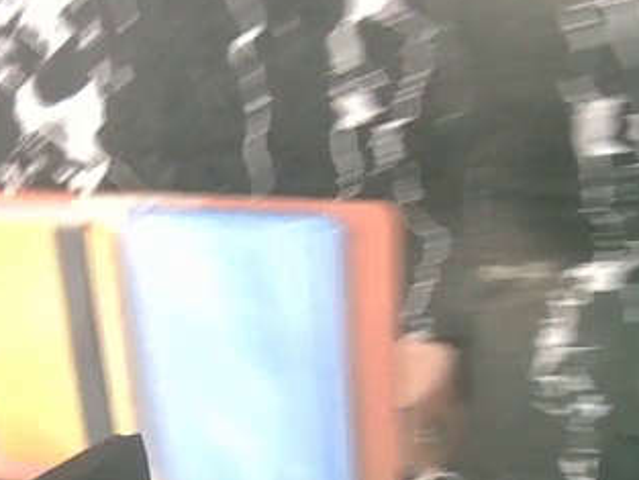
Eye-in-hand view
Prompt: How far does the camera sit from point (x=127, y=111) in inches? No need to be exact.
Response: 11

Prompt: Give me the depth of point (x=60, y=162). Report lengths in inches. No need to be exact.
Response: 11

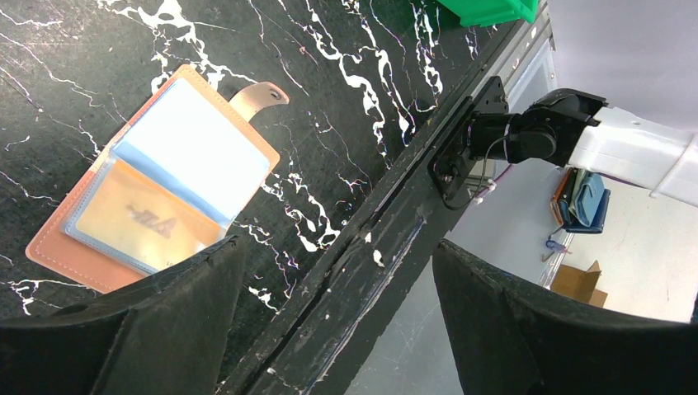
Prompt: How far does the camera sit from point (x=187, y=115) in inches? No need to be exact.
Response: 10

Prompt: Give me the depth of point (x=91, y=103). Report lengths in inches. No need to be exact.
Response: 9

